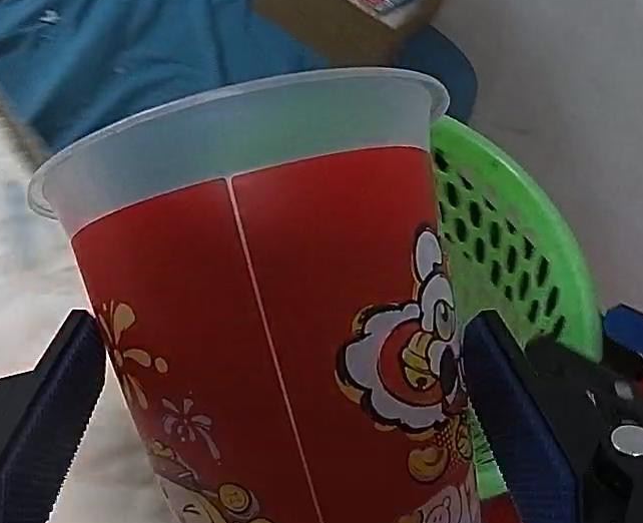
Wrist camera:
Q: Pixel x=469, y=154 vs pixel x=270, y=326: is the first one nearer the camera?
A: Nope
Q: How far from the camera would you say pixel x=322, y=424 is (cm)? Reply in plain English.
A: In this image, the depth of pixel x=322, y=424 is roughly 9.2 centimetres.
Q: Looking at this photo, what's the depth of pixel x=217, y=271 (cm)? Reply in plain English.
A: The estimated depth of pixel x=217, y=271 from the camera is 9.0 centimetres.
